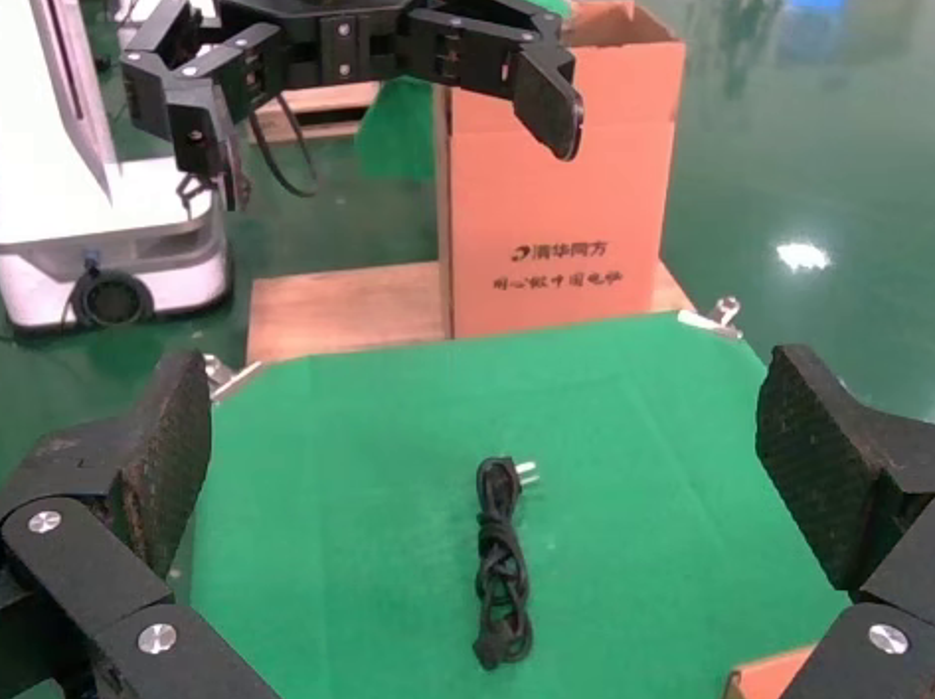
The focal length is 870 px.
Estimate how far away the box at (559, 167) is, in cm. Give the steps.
Real size ≈ 37.9 cm
Endpoints: (437, 171), (668, 164)
Apparent size = √((668 - 437)² + (171 - 164)²) = 231 px
Distance = focal length · real size / apparent size = 870 · 37.9 / 231 = 142.7 cm
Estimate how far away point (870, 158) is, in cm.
262.4
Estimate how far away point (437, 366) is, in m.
0.945
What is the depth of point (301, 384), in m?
0.926
